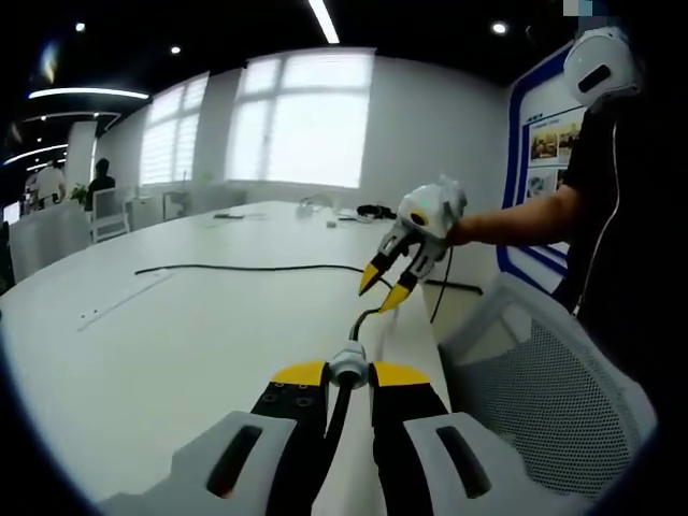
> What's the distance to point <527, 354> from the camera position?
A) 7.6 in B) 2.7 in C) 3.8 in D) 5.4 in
A
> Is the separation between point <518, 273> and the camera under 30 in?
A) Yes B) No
B
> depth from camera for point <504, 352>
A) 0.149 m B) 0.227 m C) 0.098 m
B
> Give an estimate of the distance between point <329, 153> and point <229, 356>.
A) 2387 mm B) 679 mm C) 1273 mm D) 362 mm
A
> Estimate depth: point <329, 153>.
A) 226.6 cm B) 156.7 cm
A
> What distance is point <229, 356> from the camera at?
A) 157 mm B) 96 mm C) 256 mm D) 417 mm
C
